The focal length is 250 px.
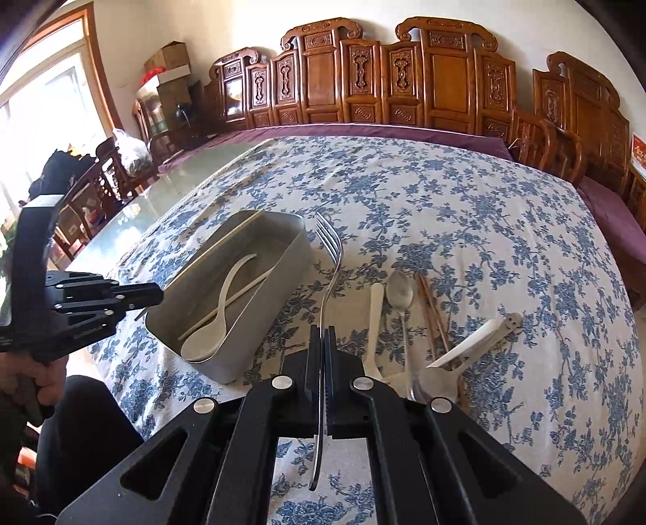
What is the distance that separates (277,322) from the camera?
266 mm

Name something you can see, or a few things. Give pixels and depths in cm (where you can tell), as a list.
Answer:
- grey metal tin [259,323]: 23.9 cm
- steel fork [338,256]

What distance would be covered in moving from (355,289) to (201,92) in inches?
86.81

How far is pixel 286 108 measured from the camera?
1.313 meters

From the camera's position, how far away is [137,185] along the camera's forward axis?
4.309ft

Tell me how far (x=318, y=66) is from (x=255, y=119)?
23.47 inches

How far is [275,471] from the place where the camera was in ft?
0.519

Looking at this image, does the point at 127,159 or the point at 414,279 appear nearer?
the point at 414,279

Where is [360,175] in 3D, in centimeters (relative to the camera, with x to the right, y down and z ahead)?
(7.9, -19.5, 46.9)

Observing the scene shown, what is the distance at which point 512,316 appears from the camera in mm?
214

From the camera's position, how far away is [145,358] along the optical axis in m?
0.252

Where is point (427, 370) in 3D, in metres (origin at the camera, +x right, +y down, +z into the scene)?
(0.094, 0.087, 0.195)

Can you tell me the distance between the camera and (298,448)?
0.172 m

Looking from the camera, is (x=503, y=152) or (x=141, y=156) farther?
(x=141, y=156)

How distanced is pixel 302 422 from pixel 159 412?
24.2 centimetres

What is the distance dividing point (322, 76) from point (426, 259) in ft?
4.498

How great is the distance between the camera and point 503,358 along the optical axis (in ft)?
0.621

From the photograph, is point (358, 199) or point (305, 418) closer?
point (305, 418)
